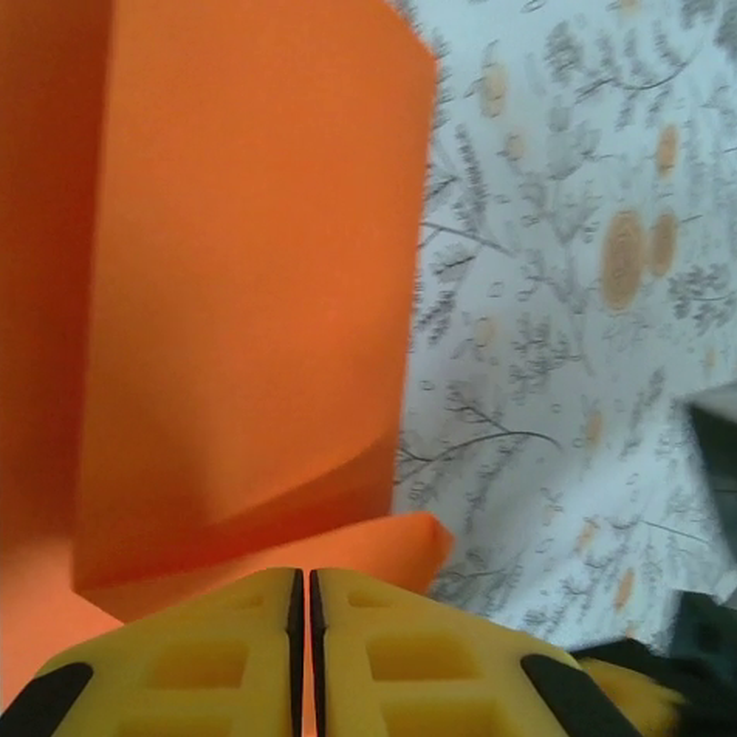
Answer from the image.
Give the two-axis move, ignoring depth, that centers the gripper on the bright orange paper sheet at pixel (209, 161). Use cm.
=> Left 1.7 centimeters / up 5.9 centimeters
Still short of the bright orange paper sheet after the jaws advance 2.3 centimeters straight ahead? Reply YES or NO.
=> YES
